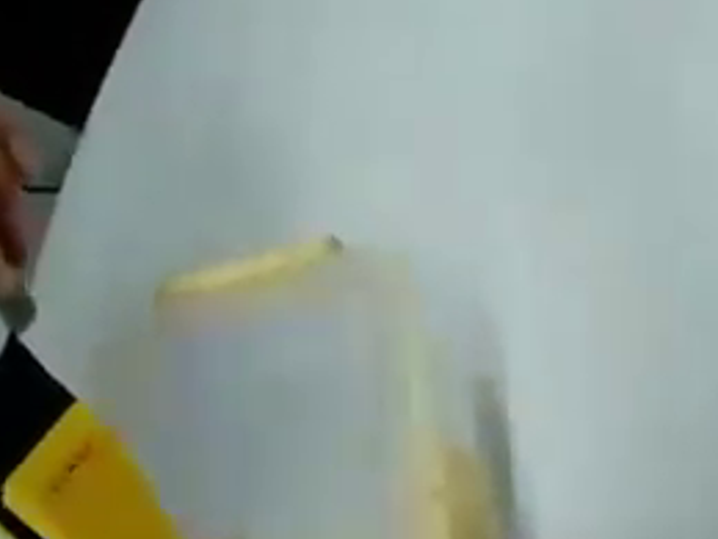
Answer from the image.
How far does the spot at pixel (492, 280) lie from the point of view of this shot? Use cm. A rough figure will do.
21 centimeters
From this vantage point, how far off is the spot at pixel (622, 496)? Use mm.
156 millimeters
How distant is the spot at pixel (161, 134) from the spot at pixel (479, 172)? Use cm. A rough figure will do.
23 centimeters
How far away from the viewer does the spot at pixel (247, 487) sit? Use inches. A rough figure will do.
8 inches
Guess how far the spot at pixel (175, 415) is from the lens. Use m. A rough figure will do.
0.25 meters
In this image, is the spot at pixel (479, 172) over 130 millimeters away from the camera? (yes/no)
yes
